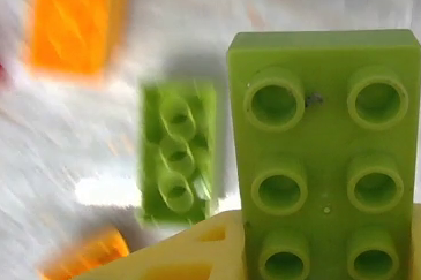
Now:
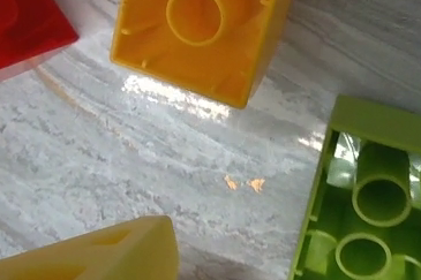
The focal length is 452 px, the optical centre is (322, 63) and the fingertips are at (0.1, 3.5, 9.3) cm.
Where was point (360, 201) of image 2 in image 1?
[169, 126]
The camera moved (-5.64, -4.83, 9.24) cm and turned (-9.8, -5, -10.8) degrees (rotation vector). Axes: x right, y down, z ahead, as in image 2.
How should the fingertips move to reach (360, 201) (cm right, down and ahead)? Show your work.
Same point in image 1: (169, 126)
Lens distortion: small
Corrected for the turn = (169, 126) rotated by (9.8, 5, 10.8) degrees = (211, 23)
Shift in y = 23 - 201 = -178 px
Pixels from centre = 23 - 63 = -40 px
Depth = (focal length * move down - pixels from centre * move ahead) / shift = (452 * (-4.83) - (-40) * 9.24) / (-178) = (-2183.16 - (-369.6)) / (-178) = -1813.56 / (-178) = 10.2 cm
Right of the camera = (x - centre x) * depth / focal length = (360 - 322) * 10.2 / 452 = 0.9 cm
Down from the camera = (y - centre y) * depth / focal length = (201 - 63) * 10.2 / 452 = 3.1 cm
From the fingertips = (right, down, depth) - fingertips = (0.9, 3.1, 10.2) - (0.1, 3.5, 9.3) = (0.8, -0.4, 0.9) cm
Would closing now pinch that exact spot? maybe
